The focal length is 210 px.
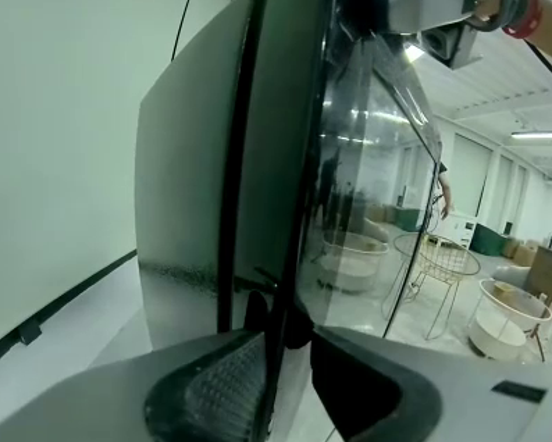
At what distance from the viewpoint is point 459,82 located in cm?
219.0

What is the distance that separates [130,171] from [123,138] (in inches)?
6.28

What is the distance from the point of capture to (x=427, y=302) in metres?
1.83

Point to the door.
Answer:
[364,185]

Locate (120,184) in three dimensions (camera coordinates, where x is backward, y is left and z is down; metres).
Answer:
(-0.814, 0.693, -0.163)

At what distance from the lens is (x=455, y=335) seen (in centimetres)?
139.3

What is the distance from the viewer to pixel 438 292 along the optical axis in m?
2.04

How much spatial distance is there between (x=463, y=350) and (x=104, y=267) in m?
2.52

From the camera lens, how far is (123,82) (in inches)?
26.24

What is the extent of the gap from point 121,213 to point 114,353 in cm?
59.3

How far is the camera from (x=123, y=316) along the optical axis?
2.205 ft

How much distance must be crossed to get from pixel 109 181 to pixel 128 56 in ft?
1.75

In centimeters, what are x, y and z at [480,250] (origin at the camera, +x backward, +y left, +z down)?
(-350.6, -456.3, 67.4)

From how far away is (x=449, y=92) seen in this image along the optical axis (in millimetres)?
2577

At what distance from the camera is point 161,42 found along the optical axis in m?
0.81
